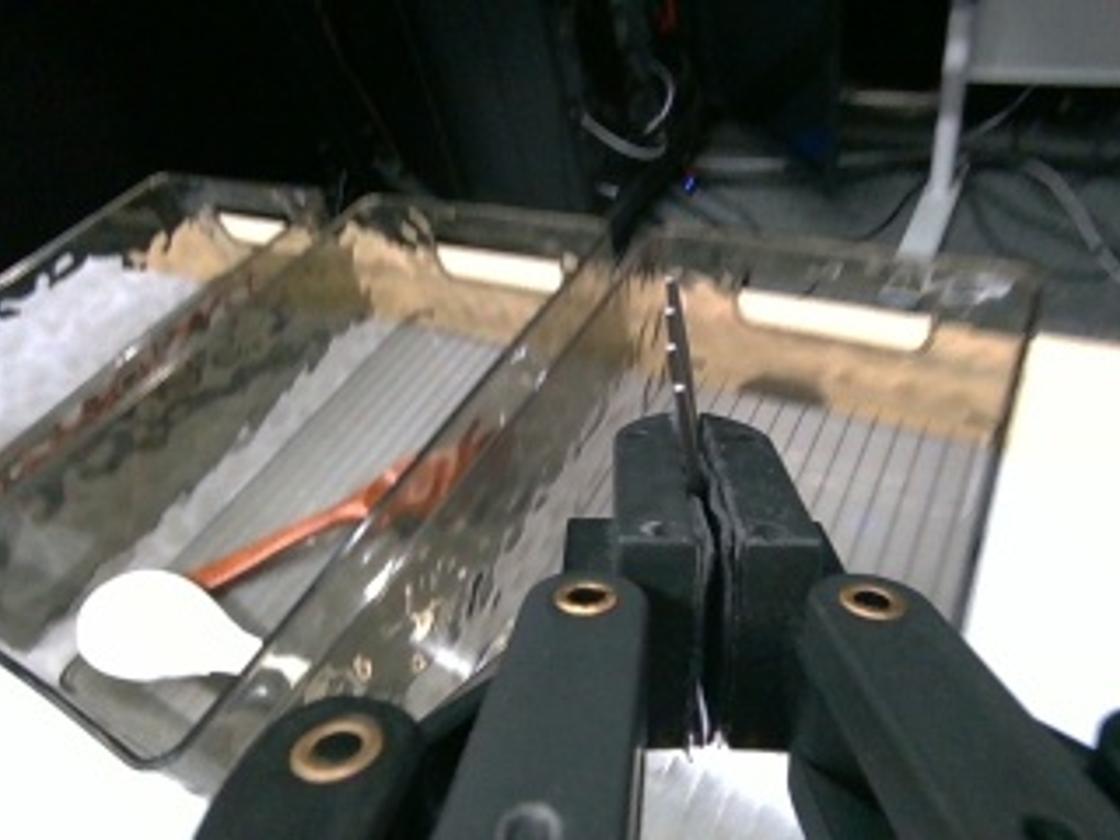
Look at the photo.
How wide do my fingers need to spread to hold the white spoon?
Approximately 0.062 m.
distance camera the white spoon
About 0.300 m from the camera.
